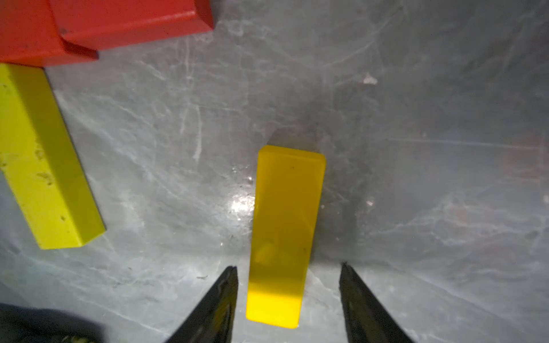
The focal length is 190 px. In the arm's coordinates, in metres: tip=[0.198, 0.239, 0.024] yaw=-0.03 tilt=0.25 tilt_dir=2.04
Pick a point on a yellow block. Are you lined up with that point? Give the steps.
Yellow block: at (290, 169)
Where the gripper would land: (282, 277)
Offset right in the image: about 0.003 m
Offset up in the image: about 0.051 m
Image right, in the arm's axes = (cos(yaw), sin(yaw)) = (cos(-0.03), sin(-0.03)) = (1.000, -0.030)
Image up, in the arm's axes = (-sin(yaw), cos(yaw)) = (0.030, 1.000)
Move = offset right * image right + offset up * image up = 0.003 * (1.000, -0.030) + 0.051 * (0.030, 1.000) = (0.005, 0.051) m
New position = tip + move = (0.198, 0.239) + (0.005, 0.051) = (0.203, 0.290) m
Distance to move = sqrt(0.005^2 + 0.051^2) = 0.051 m
Lined up (within 0.02 m)? 0.051 >= 0.02, so no
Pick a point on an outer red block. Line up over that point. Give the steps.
Outer red block: at (96, 24)
Where the gripper would land: (282, 277)
Offset right in the image: about -0.075 m
Offset up in the image: about 0.105 m
Image right, in the arm's axes = (cos(yaw), sin(yaw)) = (cos(-0.03), sin(-0.03)) = (1.000, -0.030)
Image up, in the arm's axes = (-sin(yaw), cos(yaw)) = (0.030, 1.000)
Move = offset right * image right + offset up * image up = -0.075 * (1.000, -0.030) + 0.105 * (0.030, 1.000) = (-0.072, 0.107) m
New position = tip + move = (0.198, 0.239) + (-0.072, 0.107) = (0.126, 0.346) m
Distance to move = sqrt((-0.072)^2 + 0.107^2) = 0.129 m
Lined up before moving (within 0.02 m)? 0.129 >= 0.02, so no
